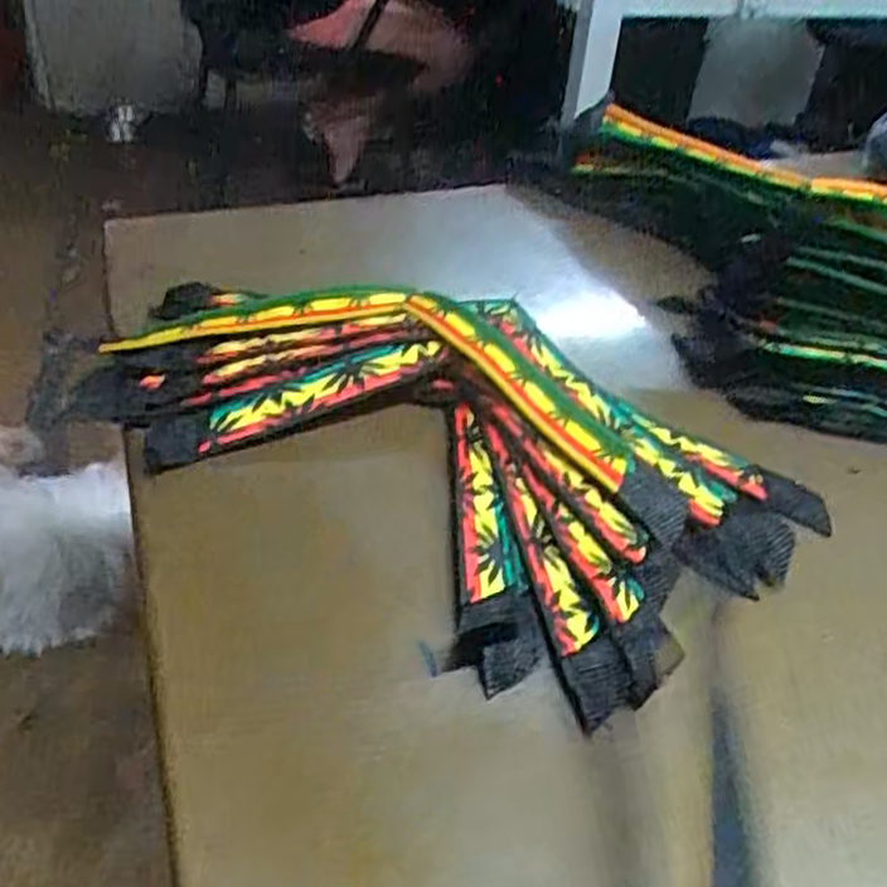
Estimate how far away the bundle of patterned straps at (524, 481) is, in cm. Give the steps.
Edge pixels: (104, 342), (655, 691)
Actual span ≈ 33.4 cm
Span in pixels = √((655 − 104)² + (691 − 342)²) = 652 px
Focal length ≈ 880 px
Depth = focal length × actual span / span in pixels = 880 × 33.4 / 652 = 45.1 cm
